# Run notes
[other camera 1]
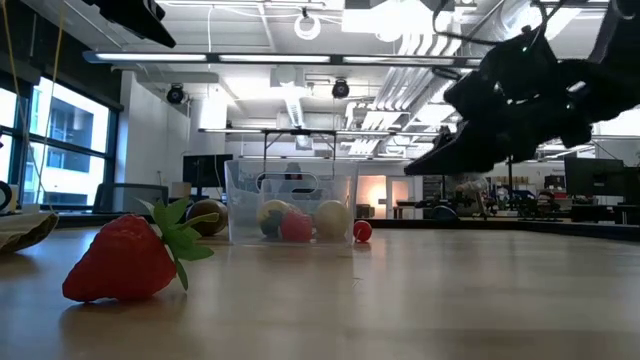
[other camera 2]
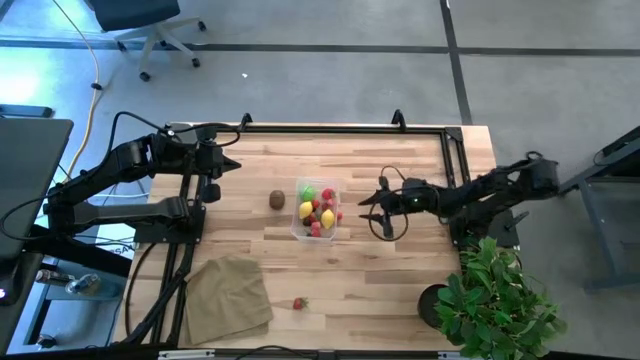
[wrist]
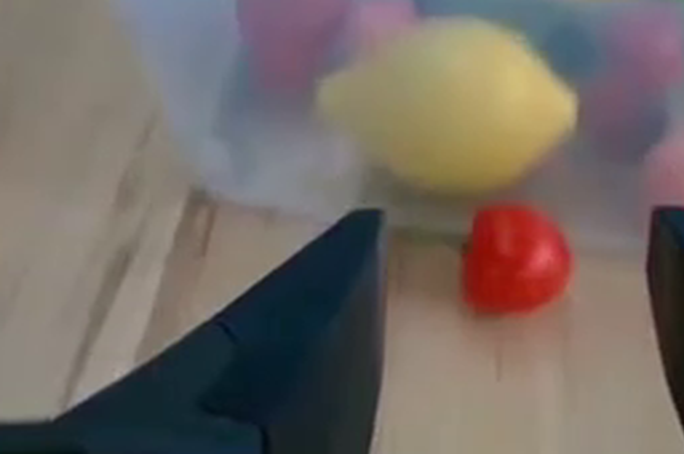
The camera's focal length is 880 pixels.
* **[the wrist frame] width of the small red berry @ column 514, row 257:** 25 mm
